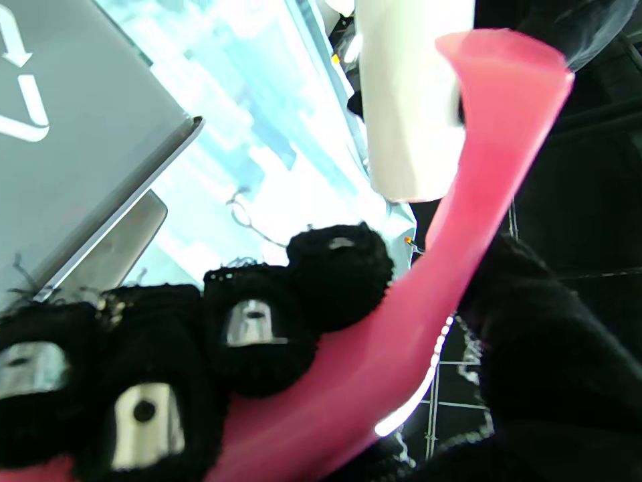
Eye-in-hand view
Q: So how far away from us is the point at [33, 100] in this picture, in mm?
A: about 191 millimeters
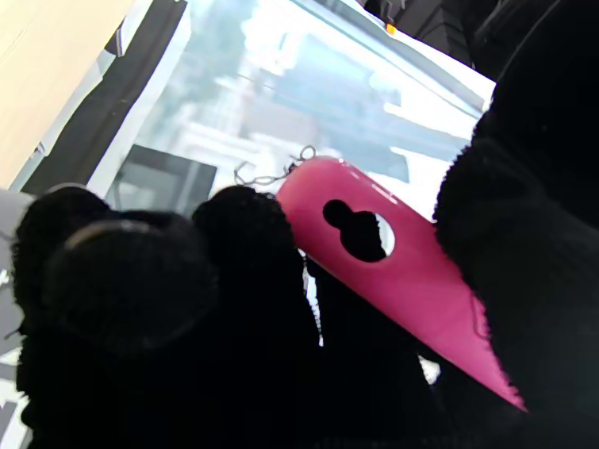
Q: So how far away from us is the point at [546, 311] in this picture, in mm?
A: about 66 millimeters
